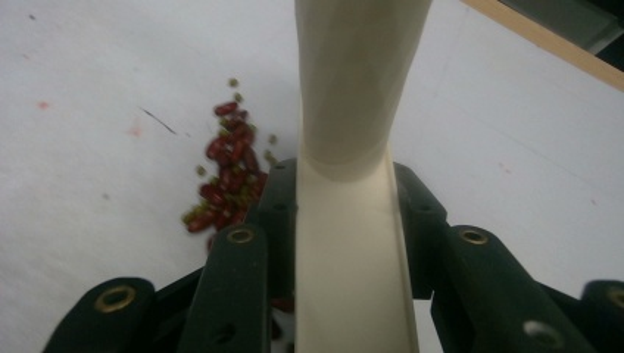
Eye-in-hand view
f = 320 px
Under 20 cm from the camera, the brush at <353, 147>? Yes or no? yes
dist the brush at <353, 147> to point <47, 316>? It comes to 127 mm.
